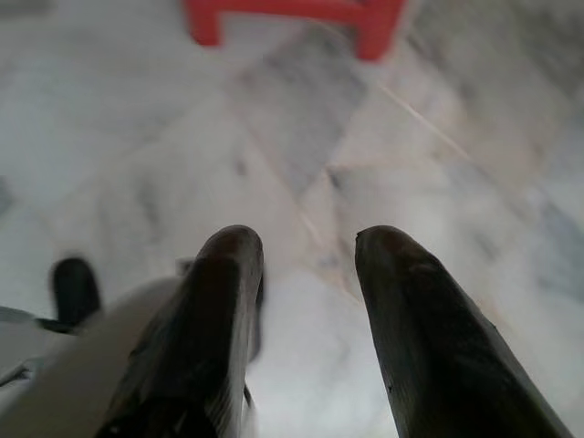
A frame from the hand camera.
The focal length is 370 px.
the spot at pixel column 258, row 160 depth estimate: 0.62 m
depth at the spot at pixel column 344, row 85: 0.63 m
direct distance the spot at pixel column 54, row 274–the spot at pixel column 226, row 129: 0.38 m
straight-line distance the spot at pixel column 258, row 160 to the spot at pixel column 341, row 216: 0.17 m
